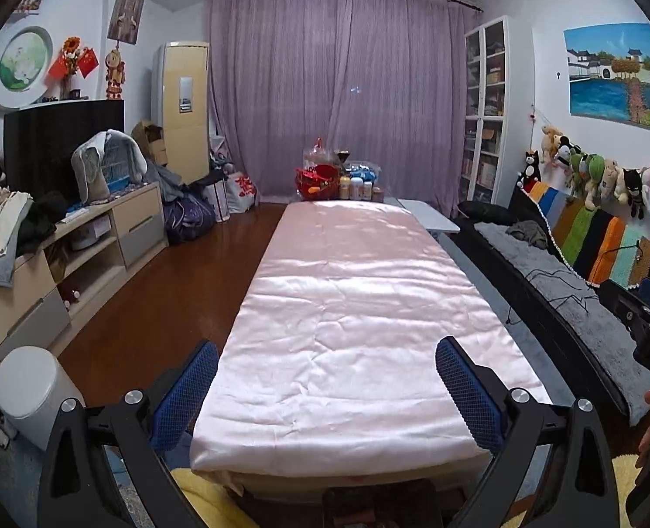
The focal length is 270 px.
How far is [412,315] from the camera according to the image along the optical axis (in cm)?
50.0

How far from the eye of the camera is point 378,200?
4.654 ft

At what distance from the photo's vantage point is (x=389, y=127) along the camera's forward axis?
2.231 meters

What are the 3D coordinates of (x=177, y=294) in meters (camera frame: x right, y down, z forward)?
(-0.755, 0.153, 1.227)

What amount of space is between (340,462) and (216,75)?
113.67 inches

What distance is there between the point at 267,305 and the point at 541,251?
1618 mm

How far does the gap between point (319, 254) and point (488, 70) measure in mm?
2332

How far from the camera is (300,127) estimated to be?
7.475ft

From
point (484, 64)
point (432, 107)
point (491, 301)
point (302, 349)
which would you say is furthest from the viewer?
point (432, 107)

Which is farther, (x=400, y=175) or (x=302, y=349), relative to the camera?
(x=400, y=175)

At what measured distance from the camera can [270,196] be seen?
8.614 feet

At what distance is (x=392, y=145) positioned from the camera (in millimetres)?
2309

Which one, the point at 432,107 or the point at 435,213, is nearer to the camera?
the point at 435,213

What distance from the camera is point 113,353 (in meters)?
0.814

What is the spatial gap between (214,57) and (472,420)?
296.0cm

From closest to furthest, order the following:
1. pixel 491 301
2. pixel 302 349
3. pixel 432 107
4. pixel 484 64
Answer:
pixel 302 349 → pixel 491 301 → pixel 484 64 → pixel 432 107

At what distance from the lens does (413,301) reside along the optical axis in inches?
21.18

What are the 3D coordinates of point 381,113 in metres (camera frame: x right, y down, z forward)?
(0.514, -1.399, 2.175)

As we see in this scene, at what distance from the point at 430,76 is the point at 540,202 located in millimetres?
1565

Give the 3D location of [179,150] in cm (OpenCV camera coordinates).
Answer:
(-120.6, -94.1, 184.8)

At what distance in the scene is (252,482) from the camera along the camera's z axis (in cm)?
34.1

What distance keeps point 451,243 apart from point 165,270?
1.946 m

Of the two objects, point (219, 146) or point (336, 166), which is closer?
point (336, 166)
